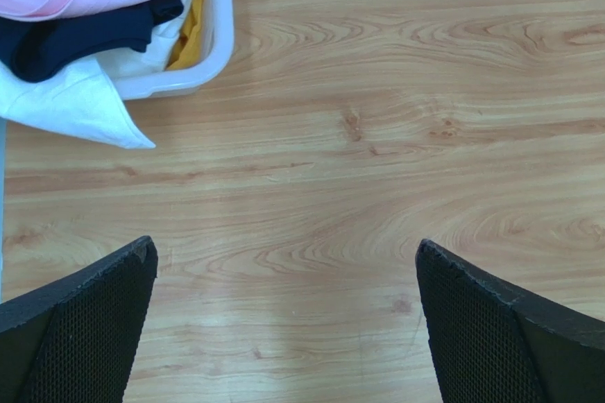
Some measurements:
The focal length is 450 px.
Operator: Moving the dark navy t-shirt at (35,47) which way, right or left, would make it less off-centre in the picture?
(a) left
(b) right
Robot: b
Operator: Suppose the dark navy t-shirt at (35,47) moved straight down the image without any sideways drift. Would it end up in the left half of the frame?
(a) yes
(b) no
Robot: a
